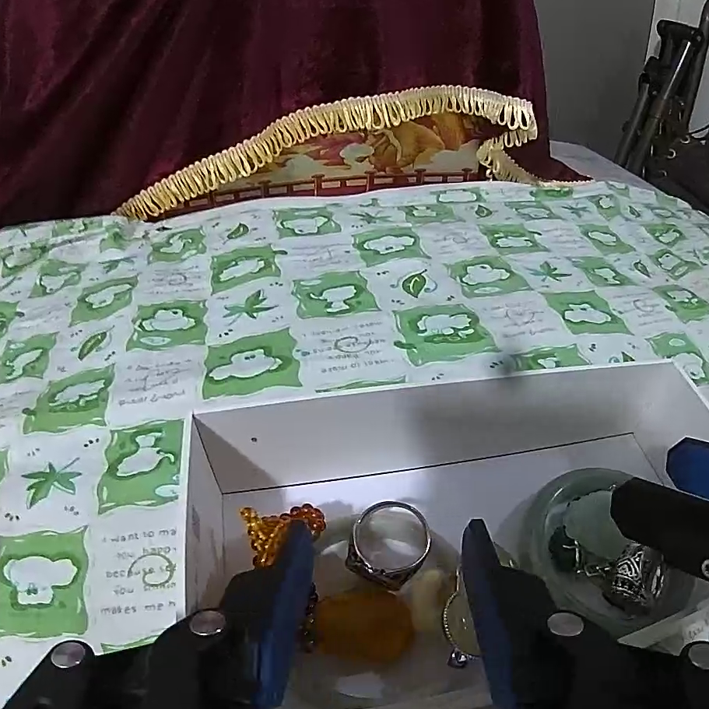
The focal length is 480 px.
<question>How wide must the gripper open to fit around the jewelry seen at <384, 577>? Tell me briefly.</question>
<answer>It measures about 2.6 cm.</answer>
<question>Measure the straight-line distance from the amber stone seen at <367, 626> to the jewelry seen at <384, 577>. Tell me briefly.</question>
<answer>Around 1.6 cm, point to point.</answer>
<question>Could you tell me how far apart the white box seen at <458, 450> and the dark red drape seen at <146, 75> really are? Tell me briefly.</question>
<answer>roughly 33.2 cm</answer>
